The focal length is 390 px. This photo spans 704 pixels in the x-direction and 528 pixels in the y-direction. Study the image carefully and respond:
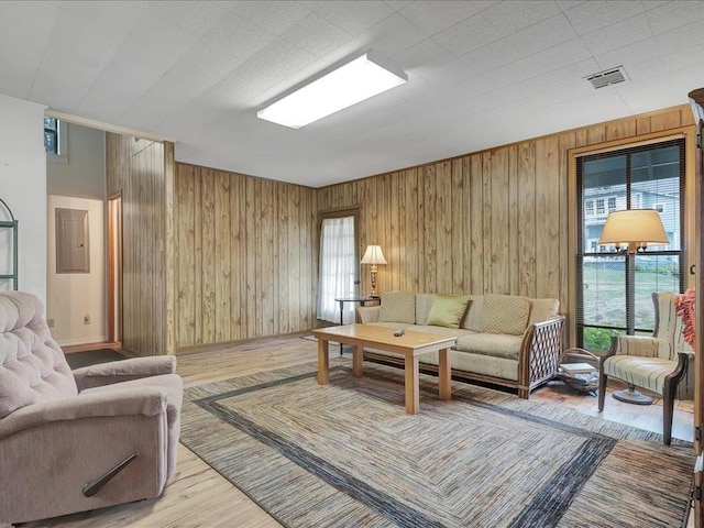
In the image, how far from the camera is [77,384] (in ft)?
7.61

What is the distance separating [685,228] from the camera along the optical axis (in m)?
3.30

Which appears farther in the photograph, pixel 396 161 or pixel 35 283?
pixel 396 161

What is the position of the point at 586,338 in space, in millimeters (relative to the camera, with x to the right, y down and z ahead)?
(2373, 750, 3934)

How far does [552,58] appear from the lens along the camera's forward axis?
258 centimetres

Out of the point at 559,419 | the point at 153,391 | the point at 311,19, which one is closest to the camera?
the point at 153,391

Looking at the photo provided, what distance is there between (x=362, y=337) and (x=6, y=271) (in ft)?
9.38

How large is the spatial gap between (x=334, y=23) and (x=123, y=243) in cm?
484

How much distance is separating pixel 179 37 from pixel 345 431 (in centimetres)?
272

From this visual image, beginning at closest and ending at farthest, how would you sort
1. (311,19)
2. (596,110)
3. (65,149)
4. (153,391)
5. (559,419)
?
(153,391) < (311,19) < (559,419) < (596,110) < (65,149)

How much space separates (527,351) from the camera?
3340 mm

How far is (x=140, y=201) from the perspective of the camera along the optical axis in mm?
5055

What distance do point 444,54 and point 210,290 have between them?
4.33m

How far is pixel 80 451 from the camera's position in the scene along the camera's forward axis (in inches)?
68.3

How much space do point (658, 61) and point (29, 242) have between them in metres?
4.79

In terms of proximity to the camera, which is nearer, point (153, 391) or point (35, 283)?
point (153, 391)

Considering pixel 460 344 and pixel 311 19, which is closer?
pixel 311 19

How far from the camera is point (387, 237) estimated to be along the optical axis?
5.76 metres

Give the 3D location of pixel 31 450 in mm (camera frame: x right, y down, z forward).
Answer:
(-1383, 804, 1679)

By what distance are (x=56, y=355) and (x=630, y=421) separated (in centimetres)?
381

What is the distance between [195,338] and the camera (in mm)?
5352

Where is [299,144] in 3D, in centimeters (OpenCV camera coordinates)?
(-60, -136, 443)

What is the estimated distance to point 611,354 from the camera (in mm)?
3045
